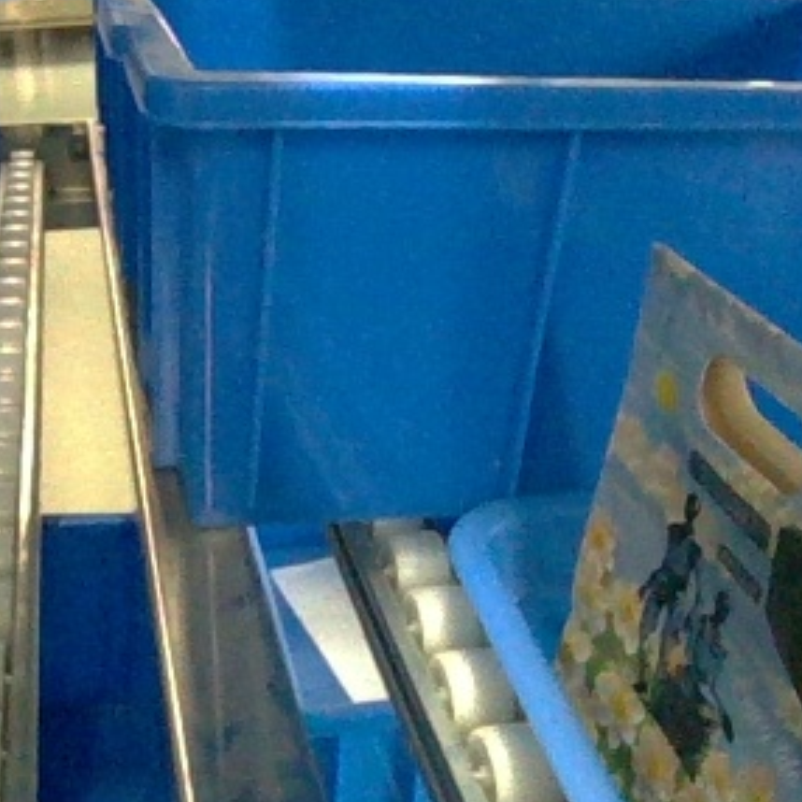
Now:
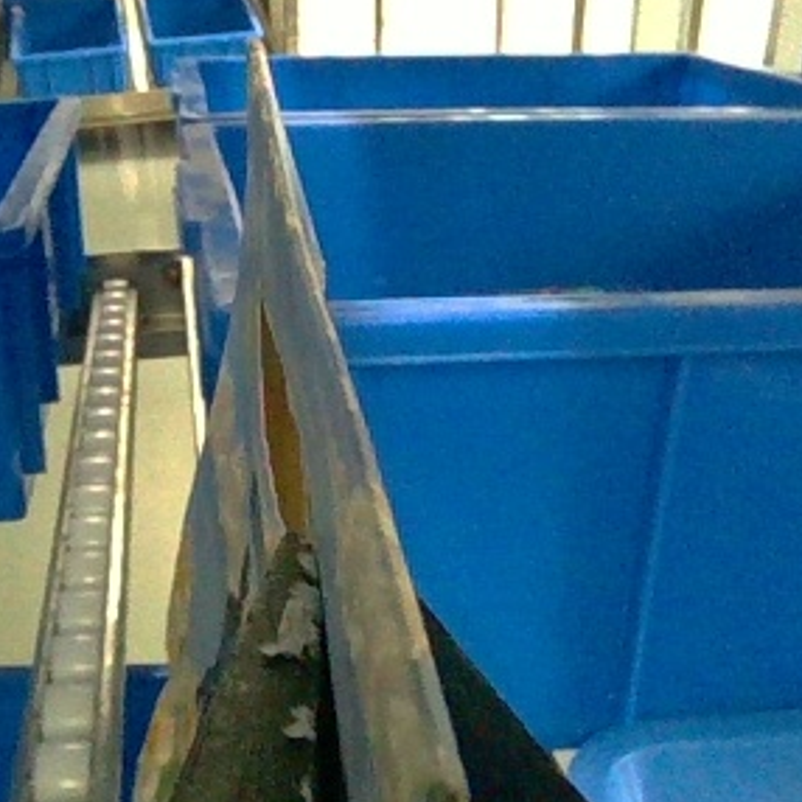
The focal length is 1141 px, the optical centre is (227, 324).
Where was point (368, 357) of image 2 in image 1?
[293, 118]
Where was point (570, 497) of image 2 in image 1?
[470, 266]
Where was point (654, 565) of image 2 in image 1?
[543, 334]
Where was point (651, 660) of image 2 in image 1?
[537, 427]
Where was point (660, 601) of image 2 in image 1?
[546, 370]
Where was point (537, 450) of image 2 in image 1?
[442, 218]
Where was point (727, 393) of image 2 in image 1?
[613, 171]
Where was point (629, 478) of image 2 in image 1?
[523, 249]
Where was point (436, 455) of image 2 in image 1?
[351, 220]
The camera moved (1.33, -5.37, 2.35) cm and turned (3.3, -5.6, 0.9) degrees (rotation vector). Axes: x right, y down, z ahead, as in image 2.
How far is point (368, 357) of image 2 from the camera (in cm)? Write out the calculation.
In image 1: (293, 118)
Lens distortion: small
Without the rotation = (293, 118) rotated by (-3.3, 5.6, -0.9) degrees = (402, 182)
Shift in y = 182 - 357 = -175 px
Pixels from centre = 182 - 324 = -142 px
Depth = (focal length * move down - pixels from centre * move ahead) / shift = (1141 * (-5.37) - (-142) * 2.35) / (-175) = (-6127.17 - (-333.7)) / (-175) = -5793.47 / (-175) = 33.1 cm
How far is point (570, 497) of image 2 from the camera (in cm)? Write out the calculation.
In image 1: (470, 266)
Lens distortion: small
Without the rotation = (470, 266) rotated by (-3.3, 5.6, -0.9) degrees = (589, 326)
Shift in y = 326 - 497 = -171 px
Pixels from centre = 326 - 324 = 2 px
Depth = (focal length * move down - pixels from centre * move ahead) / shift = (1141 * (-5.37) - 2 * 2.35) / (-171) = (-6127.17 - 4.7) / (-171) = -6131.87 / (-171) = 35.9 cm
